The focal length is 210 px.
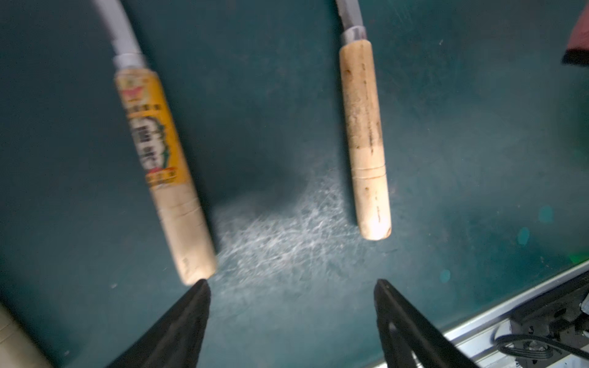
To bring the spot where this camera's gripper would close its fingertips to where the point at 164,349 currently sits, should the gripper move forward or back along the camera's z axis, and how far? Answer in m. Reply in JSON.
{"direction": "back", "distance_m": 0.027}

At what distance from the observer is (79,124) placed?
130mm

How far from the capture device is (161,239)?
5.80 inches

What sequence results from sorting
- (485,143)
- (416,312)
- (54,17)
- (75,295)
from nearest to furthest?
(416,312), (54,17), (75,295), (485,143)

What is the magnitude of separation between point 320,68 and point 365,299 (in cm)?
17.9

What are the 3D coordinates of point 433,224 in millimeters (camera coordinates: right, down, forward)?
(122, 36, 177)

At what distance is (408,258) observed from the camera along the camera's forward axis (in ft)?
0.59

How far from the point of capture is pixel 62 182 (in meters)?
0.13

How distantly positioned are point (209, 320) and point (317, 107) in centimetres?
17.4

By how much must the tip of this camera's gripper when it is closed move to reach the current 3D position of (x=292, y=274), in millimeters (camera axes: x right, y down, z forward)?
(0, 21, 70)

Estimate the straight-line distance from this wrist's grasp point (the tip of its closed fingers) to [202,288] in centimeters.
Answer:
4.2

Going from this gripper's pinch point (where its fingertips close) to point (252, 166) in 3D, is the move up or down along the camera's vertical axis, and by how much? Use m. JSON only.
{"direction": "up", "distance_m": 0.059}

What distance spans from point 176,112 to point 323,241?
138 mm

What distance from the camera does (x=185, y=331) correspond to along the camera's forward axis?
80mm

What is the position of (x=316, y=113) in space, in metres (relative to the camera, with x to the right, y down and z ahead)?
(0.017, -0.045, 0.150)

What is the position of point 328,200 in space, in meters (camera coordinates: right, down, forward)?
(0.028, 0.015, 0.161)

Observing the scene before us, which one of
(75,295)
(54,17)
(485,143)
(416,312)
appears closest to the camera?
(416,312)

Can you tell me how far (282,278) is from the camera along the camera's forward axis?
0.16 m

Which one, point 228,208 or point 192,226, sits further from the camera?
point 228,208

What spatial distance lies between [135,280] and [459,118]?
0.901 feet

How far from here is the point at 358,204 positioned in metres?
0.15

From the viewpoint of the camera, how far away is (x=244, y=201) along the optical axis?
5.97 inches

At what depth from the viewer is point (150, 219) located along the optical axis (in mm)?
144

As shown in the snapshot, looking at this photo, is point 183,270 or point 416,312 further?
point 183,270

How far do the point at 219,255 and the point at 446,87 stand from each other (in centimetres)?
21.4

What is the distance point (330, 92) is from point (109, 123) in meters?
0.15
